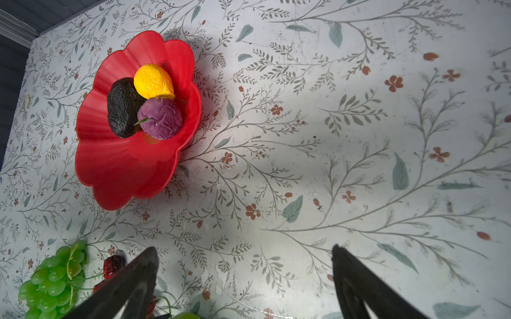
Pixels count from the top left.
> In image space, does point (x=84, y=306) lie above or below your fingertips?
Below.
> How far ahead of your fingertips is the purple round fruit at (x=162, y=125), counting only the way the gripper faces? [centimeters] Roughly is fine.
18 centimeters.
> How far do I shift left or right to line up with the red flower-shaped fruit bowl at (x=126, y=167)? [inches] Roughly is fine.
Left by 8 inches.
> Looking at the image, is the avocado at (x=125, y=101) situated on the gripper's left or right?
Left.
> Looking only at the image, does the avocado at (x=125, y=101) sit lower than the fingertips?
No.
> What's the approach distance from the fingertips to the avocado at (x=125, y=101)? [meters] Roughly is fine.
0.22 meters.
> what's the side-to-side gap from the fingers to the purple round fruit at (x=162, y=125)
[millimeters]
Left by 113 millimeters.
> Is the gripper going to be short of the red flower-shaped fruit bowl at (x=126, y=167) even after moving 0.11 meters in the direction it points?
Yes.
